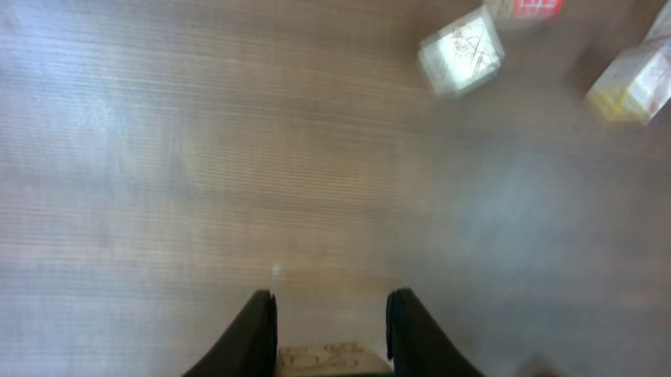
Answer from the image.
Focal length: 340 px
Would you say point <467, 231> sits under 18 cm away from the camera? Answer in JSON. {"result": false}
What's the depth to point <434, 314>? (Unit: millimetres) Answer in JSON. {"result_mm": 242}
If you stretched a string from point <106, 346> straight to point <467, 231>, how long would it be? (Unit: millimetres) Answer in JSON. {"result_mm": 245}
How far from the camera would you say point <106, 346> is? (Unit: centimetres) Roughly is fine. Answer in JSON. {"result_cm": 21}
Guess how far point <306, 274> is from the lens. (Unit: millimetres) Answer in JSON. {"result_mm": 222}
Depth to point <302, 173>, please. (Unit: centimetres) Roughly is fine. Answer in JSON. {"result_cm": 21}
